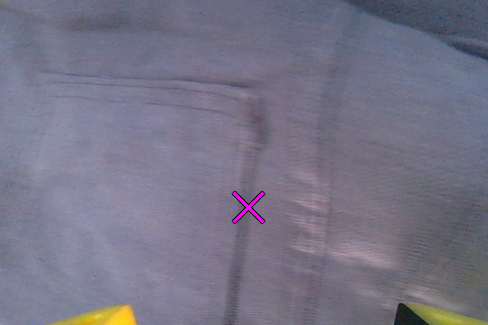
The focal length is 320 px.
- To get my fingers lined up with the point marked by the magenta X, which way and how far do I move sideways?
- left 7 mm
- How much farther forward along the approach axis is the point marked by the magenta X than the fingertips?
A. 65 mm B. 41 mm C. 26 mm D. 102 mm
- A. 65 mm
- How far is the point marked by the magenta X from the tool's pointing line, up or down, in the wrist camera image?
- up 3 mm
